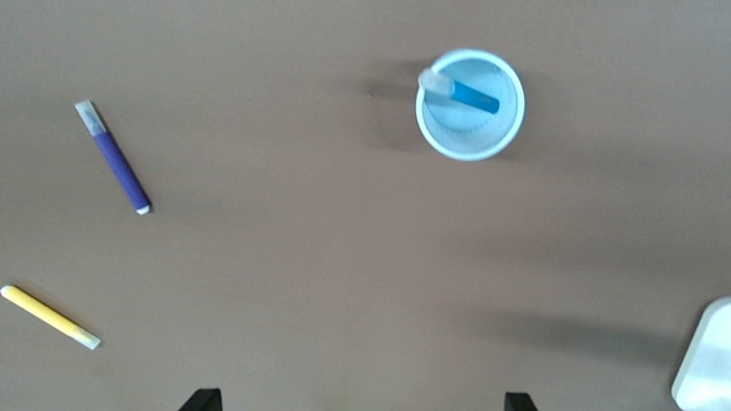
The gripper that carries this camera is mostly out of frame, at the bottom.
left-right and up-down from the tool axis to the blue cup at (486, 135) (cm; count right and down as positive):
+9.5, -11.4
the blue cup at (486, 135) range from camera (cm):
44.9
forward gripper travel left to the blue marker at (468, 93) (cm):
28.0
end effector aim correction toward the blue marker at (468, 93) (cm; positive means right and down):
+7.5, -14.9
